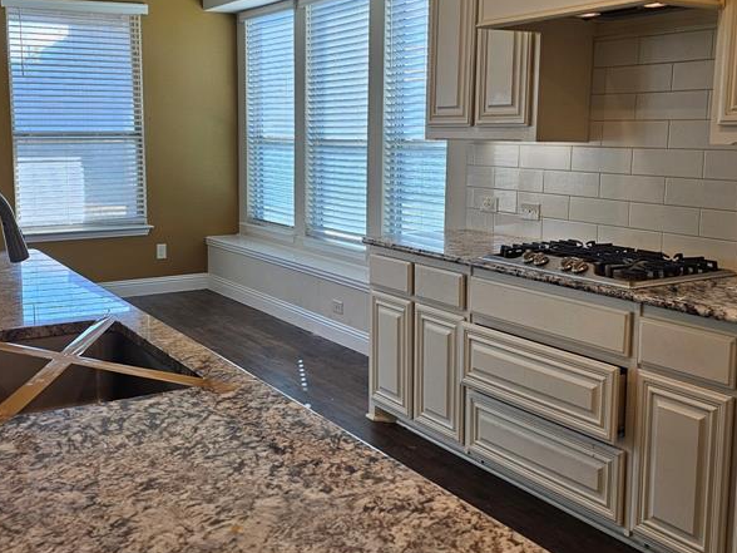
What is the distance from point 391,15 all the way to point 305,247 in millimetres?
1968

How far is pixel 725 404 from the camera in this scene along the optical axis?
7.77ft

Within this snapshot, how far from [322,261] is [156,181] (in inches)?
74.8

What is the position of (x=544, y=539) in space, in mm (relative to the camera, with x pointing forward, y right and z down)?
(2868, 605, 905)

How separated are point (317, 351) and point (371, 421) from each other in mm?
1344

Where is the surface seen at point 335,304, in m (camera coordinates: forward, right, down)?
(5.53, -0.22, 0.18)

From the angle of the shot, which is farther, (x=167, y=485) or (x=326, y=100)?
(x=326, y=100)

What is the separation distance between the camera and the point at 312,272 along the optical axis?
5.69 meters

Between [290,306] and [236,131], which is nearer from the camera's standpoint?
[290,306]

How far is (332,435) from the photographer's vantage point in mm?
1312

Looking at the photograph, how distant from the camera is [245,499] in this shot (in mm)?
1076

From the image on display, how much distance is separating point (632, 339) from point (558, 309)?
307 mm

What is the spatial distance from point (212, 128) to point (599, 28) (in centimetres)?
431

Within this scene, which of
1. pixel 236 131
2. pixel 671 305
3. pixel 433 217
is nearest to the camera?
pixel 671 305

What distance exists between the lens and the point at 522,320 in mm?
3025

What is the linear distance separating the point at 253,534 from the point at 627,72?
112 inches

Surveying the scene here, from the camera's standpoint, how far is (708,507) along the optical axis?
8.06 feet

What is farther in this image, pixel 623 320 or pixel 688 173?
pixel 688 173

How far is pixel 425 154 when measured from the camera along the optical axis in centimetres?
482

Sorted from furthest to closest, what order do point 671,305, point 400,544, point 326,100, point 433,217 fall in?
point 326,100, point 433,217, point 671,305, point 400,544

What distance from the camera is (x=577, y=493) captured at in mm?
2923

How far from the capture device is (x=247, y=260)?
6550mm

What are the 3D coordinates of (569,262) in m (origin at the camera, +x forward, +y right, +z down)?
(2.93, 0.71, -0.05)
